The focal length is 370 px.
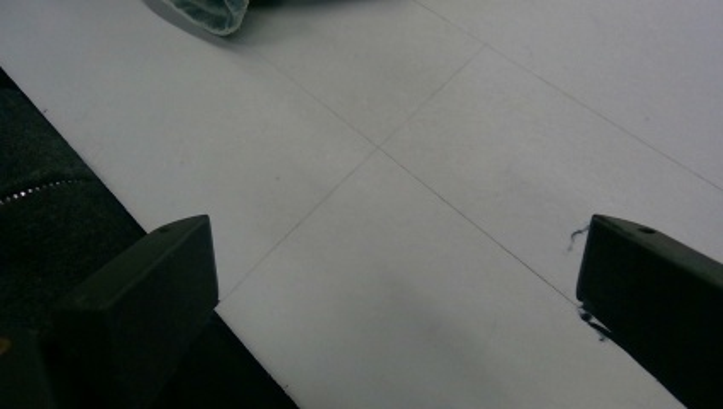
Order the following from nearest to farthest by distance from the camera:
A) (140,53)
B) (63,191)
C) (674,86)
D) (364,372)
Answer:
(364,372)
(63,191)
(674,86)
(140,53)

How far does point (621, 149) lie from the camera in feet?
0.606

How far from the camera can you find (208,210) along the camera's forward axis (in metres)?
0.181

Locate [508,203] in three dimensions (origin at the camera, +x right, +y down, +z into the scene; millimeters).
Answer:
(71, 0, 176)

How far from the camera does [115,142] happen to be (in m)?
0.197

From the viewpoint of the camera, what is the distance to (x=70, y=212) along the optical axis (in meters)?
0.170

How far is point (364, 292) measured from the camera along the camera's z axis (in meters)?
0.164

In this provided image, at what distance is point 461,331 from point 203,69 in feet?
0.641

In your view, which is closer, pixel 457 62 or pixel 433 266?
pixel 433 266

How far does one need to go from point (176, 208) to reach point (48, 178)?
5.6cm

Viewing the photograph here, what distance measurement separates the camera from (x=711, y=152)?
0.182 metres

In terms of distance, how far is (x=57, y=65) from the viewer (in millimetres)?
217

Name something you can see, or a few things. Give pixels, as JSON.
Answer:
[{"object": "jeans", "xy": [200, 14]}]

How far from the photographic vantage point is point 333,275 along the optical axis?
167 millimetres

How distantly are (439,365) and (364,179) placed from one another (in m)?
0.090

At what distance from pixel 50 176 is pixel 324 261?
0.133 metres

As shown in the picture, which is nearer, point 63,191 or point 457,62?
point 63,191

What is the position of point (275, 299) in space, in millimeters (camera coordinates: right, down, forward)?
(-38, 42, 164)
